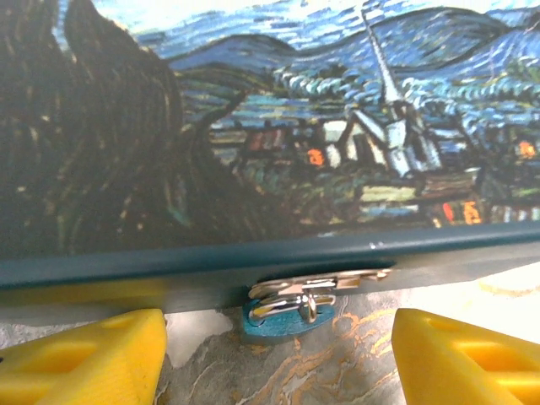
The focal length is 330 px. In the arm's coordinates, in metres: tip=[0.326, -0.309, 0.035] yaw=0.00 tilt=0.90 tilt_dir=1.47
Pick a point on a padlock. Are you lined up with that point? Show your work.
Padlock: at (280, 324)
Going straight down, the gripper lands at: (278, 327)
Gap right in the picture ≈ 0.000 m
Gap up in the picture ≈ 0.000 m
Picture right, in the arm's axes = (cos(yaw), sin(yaw)) = (cos(0.00), sin(0.00)) = (1.000, 0.000)
Picture up, in the arm's axes = (-sin(yaw), cos(yaw)) = (0.000, 1.000)
Move = gap right · picture right + gap up · picture up = 0.000 · (1.000, 0.000) + 0.000 · (0.000, 1.000) = (0.000, 0.000) m
New position = tip + move = (0.326, -0.309) + (0.000, 0.000) = (0.326, -0.309) m
Length of the move = √(0.000² + 0.000²) = 0.000 m
Lined up (within 0.02 m)? 0.000 < 0.02, so yes
